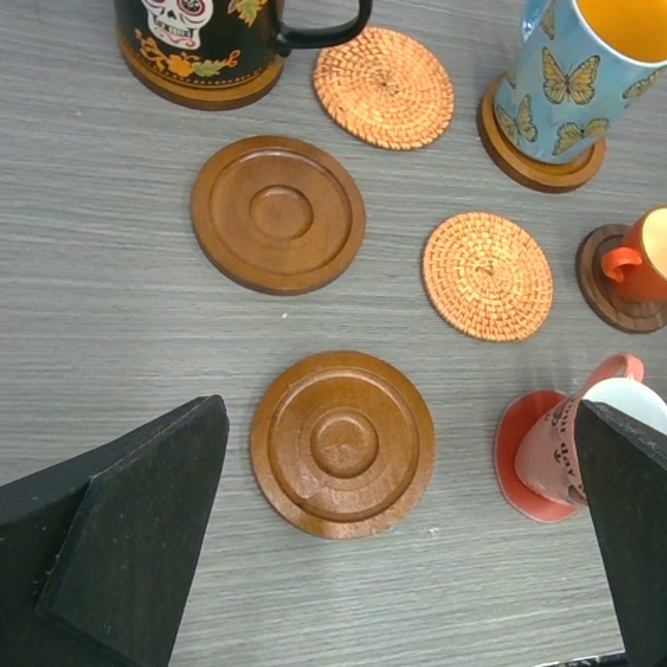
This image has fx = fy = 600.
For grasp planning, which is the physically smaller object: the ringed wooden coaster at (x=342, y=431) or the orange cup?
The orange cup
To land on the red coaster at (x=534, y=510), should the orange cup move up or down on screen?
Down
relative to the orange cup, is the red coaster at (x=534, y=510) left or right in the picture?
Left
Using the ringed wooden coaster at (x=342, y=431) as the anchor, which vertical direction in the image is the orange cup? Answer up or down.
Up
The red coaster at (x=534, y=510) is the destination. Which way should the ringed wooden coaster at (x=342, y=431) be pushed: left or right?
Right
